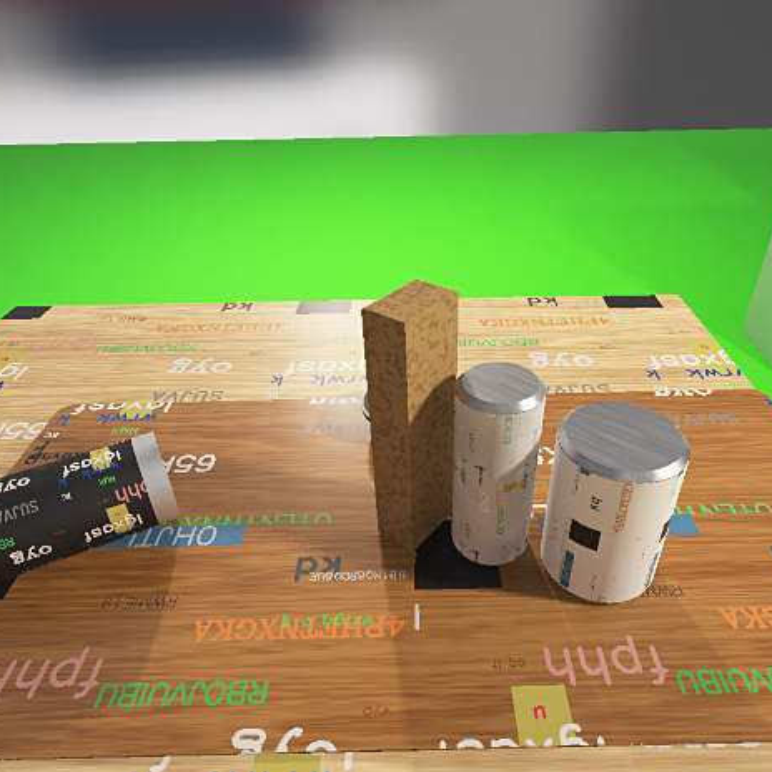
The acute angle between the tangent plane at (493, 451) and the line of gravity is 0 deg.
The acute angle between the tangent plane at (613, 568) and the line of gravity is 0 deg.
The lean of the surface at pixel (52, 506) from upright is 43 deg.
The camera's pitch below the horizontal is 33 deg.
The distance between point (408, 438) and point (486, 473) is 5.1 centimetres.
